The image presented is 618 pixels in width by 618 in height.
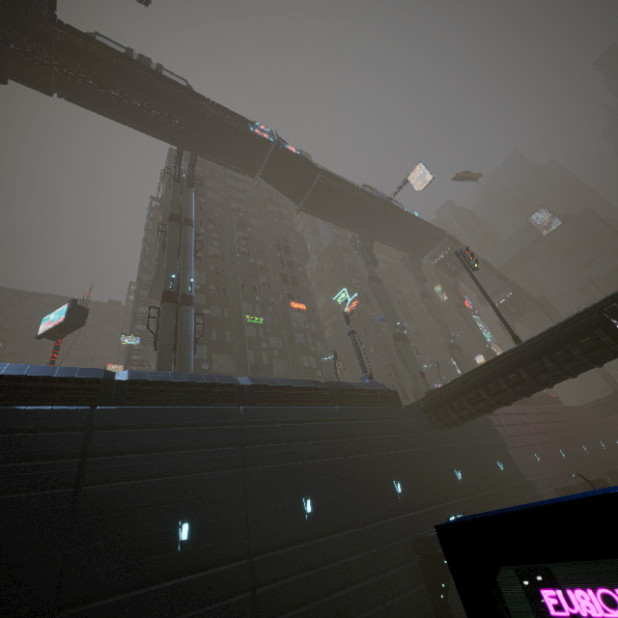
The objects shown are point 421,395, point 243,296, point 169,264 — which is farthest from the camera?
point 243,296

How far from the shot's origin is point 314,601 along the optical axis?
40.3ft

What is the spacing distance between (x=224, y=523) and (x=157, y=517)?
2.54 metres

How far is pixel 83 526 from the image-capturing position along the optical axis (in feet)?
33.2

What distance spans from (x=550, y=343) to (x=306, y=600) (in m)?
16.7

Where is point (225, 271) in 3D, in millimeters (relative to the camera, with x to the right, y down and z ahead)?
(-9951, -4429, 36812)

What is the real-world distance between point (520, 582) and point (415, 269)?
4860 cm

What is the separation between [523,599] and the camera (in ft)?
8.36

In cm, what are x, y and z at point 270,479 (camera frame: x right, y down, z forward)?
(-172, 770, 1397)

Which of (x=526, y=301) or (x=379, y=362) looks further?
(x=526, y=301)

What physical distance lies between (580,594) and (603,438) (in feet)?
169

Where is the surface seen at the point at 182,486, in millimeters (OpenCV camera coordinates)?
(-4919, 6917, 12062)

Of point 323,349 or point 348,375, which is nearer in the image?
point 323,349

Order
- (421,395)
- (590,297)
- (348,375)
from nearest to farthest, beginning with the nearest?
(421,395) → (348,375) → (590,297)

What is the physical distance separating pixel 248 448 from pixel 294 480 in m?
2.69

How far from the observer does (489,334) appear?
6519cm

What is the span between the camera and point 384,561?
570 inches

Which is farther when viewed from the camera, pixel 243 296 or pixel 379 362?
pixel 379 362

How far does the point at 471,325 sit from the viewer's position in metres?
48.5

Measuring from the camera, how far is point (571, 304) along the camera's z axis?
2643 inches

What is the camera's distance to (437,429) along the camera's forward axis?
22.1 meters

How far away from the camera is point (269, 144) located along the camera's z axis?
3509 centimetres

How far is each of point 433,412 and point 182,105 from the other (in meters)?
34.8
